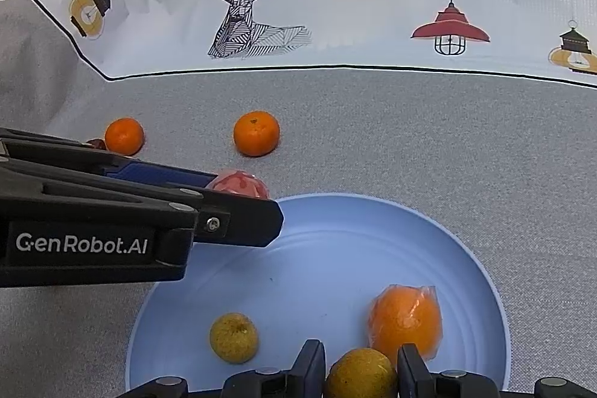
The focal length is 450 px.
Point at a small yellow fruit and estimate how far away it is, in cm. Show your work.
Position in the image: (233, 338)
Edge pixels: (233, 312), (233, 364)
Span in the image = 364 − 312 = 52 px
Actual span ≈ 2.8 cm
Depth = focal length × actual span ÷ span in the image = 450 × 2.8 ÷ 52 = 24.2 cm
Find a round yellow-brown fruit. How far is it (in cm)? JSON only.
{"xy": [361, 395], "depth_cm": 12.3}
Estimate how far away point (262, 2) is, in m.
0.486
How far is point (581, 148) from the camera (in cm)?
33.0
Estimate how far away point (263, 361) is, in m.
0.240
